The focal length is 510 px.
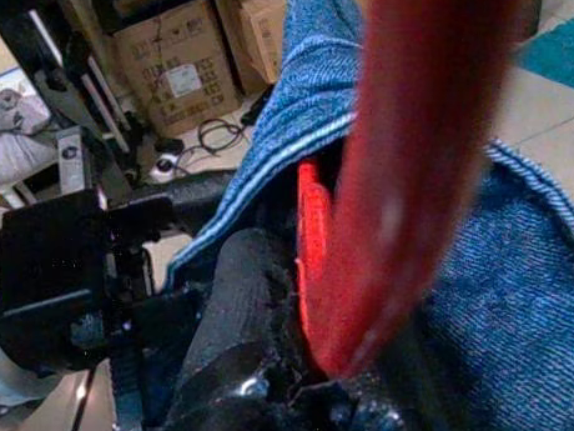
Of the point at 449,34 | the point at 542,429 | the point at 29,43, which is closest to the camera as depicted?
the point at 449,34

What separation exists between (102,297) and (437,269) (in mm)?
106

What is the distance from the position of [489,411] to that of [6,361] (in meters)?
0.135

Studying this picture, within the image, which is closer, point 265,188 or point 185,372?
point 185,372

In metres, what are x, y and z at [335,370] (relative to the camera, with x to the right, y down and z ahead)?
(0.006, 0.020, 0.066)

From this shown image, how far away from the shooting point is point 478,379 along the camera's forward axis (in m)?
0.087

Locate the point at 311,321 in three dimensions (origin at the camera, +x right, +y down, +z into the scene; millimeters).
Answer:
(3, 14, 68)

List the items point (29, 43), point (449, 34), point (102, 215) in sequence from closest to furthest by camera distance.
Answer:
point (449, 34) < point (102, 215) < point (29, 43)

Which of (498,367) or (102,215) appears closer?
(498,367)

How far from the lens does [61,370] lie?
159mm

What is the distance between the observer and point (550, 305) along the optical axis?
8.2 cm

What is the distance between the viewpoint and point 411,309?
0.071 meters

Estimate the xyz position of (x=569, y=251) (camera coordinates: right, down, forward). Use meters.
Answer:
(0.045, 0.006, 0.081)

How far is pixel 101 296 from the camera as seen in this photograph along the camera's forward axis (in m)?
0.143

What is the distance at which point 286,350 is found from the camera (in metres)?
0.064

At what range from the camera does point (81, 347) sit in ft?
0.497

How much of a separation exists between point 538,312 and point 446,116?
0.044m

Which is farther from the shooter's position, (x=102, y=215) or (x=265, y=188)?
(x=102, y=215)

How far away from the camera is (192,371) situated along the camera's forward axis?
61 mm

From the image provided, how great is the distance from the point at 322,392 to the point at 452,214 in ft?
0.090

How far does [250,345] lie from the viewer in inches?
2.45

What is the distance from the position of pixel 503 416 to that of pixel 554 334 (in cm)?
1.6

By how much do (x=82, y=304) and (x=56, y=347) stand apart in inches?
0.81
